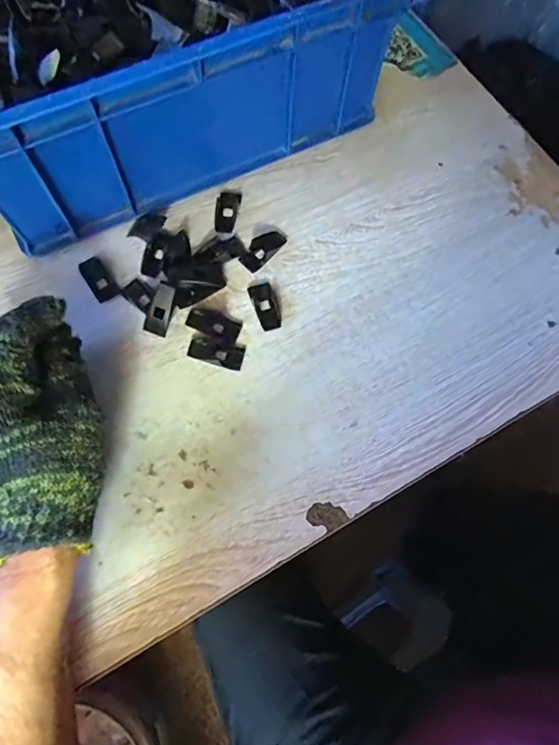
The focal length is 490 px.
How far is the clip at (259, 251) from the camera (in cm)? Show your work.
Edges: (244, 266), (280, 230)
Real span: about 4.2 cm
Apparent span = sqrt((280 - 244)^2 + (266 - 230)^2) = 51 px
Distance = focal length * real span / apparent span = 490 * 4.2 / 51 = 40.4 cm
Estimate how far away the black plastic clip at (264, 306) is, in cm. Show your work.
Edges: (258, 283), (276, 329)
Real span: about 3.9 cm
Apparent span = sqrt((276 - 258)^2 + (329 - 283)^2) = 49 px
Distance = focal length * real span / apparent span = 490 * 3.9 / 49 = 39.0 cm
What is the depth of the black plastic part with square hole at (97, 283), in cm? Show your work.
Edges: (87, 259), (112, 299)
Real span: about 3.7 cm
Apparent span = sqrt((112 - 87)^2 + (299 - 259)^2) = 47 px
Distance = focal length * real span / apparent span = 490 * 3.7 / 47 = 38.6 cm
